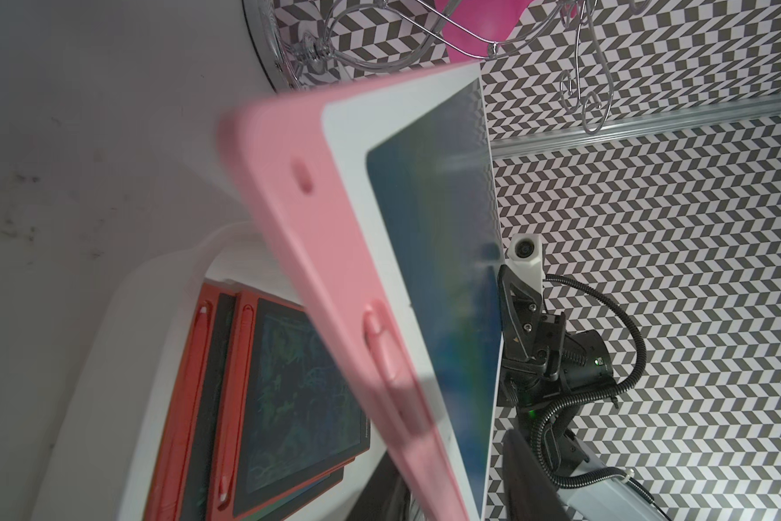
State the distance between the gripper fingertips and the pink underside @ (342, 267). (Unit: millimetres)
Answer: Measured from the fingertips, the pink underside @ (342, 267) is 70mm away.
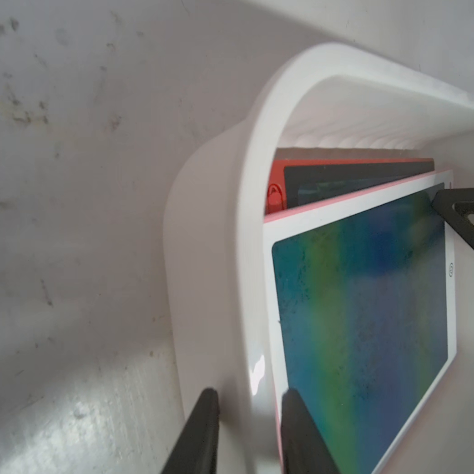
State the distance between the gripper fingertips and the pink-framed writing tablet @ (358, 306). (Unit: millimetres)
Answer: Measured from the fingertips, the pink-framed writing tablet @ (358, 306) is 104mm away.
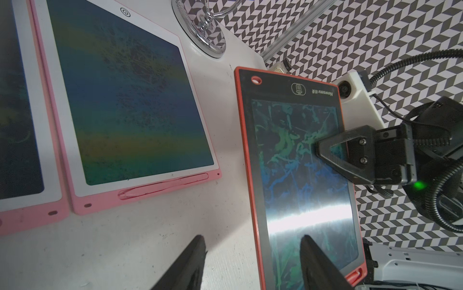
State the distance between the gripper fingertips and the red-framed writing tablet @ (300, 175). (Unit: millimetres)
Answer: Measured from the fingertips, the red-framed writing tablet @ (300, 175) is 99mm away.
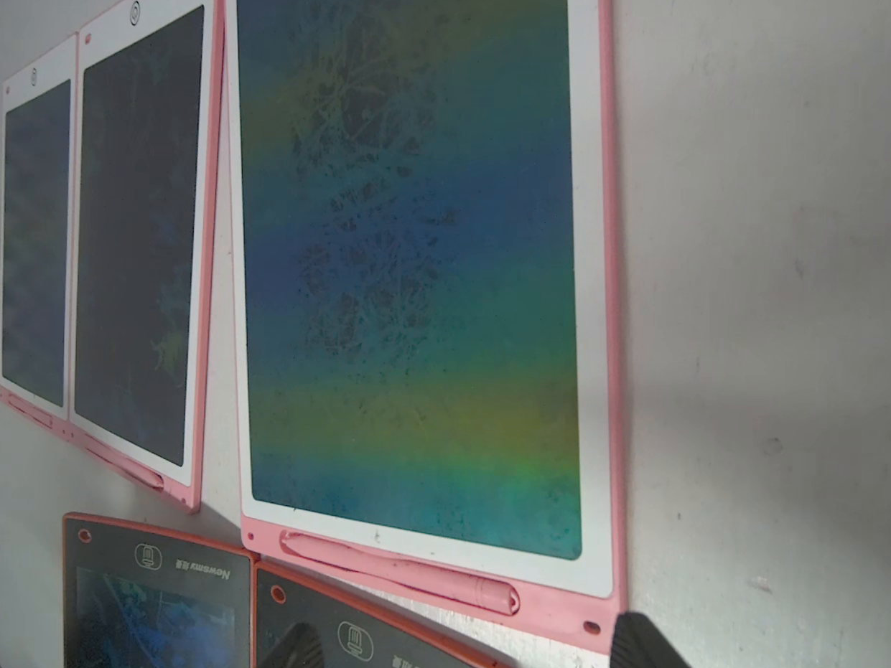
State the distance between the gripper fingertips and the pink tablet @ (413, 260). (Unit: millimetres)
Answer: Measured from the fingertips, the pink tablet @ (413, 260) is 120mm away.
